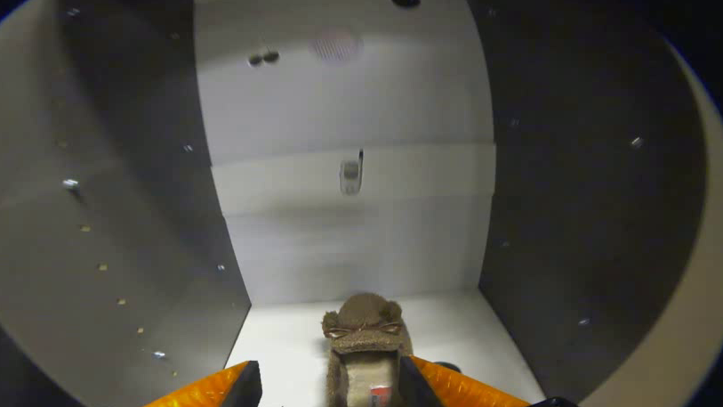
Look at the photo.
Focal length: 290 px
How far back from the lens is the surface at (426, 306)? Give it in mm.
Estimated at 355 millimetres.
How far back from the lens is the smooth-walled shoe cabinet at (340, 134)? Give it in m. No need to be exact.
Around 0.32 metres.
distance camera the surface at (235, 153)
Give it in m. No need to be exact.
The camera is 0.32 metres from the surface at (235, 153).
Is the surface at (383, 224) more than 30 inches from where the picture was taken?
no
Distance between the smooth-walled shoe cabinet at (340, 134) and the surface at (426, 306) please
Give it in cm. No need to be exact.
Looks like 27 centimetres.
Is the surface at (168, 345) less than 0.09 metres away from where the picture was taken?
no
